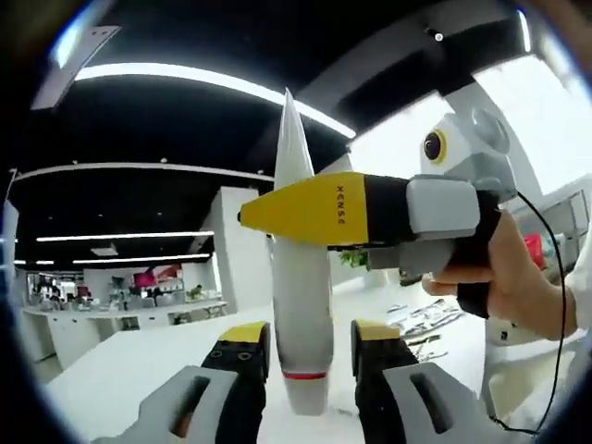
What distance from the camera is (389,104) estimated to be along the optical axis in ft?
6.663

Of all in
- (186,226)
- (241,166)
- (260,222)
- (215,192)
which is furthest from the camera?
(186,226)

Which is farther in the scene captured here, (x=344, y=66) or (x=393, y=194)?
(x=344, y=66)

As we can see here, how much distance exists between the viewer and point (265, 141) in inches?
96.83

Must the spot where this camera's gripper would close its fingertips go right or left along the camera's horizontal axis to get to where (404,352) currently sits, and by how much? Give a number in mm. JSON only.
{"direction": "right", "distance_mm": 45}

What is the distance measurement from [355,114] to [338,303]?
239.5 cm

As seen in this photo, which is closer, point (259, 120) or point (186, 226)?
point (259, 120)

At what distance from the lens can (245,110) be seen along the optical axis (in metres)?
1.889

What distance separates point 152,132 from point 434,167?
9.037 feet

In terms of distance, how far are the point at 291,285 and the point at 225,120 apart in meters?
2.499

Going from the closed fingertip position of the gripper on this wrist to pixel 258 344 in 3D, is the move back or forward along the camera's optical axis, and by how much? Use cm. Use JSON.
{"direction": "back", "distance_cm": 4.4}

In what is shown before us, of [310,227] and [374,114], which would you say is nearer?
[310,227]

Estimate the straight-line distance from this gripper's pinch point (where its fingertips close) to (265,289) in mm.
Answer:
3201

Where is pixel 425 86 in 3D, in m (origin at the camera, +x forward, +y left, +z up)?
(1.638, -1.554, 1.899)

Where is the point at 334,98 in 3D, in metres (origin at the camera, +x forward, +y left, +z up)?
(1.903, -0.343, 1.587)

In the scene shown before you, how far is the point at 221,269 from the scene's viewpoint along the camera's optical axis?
120.21 inches

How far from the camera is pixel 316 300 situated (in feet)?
0.288

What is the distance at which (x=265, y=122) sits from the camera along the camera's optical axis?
7.042 feet

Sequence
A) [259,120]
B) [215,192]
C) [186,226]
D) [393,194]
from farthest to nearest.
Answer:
[186,226], [215,192], [259,120], [393,194]

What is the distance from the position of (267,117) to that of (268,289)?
8.592 ft

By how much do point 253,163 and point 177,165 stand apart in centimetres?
121.2

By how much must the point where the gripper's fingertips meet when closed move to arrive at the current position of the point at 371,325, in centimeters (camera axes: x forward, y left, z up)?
(-3.0, -3.8, 0.0)

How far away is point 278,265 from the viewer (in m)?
0.092

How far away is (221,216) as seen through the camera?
9.838 feet

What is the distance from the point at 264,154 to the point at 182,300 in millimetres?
2890

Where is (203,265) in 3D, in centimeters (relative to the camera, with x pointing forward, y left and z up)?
(438.1, 256.1, -80.9)

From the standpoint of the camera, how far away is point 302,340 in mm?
85
